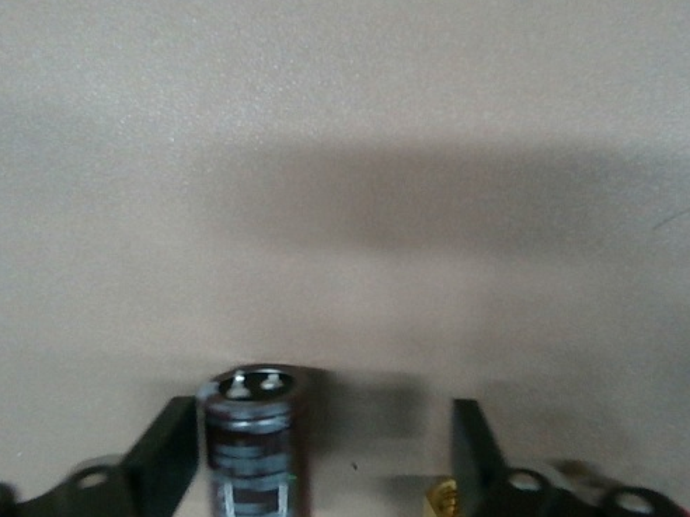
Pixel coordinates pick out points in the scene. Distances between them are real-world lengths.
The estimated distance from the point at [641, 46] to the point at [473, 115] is five centimetres.
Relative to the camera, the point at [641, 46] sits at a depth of fourteen centimetres.
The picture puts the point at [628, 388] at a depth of sixteen centimetres.
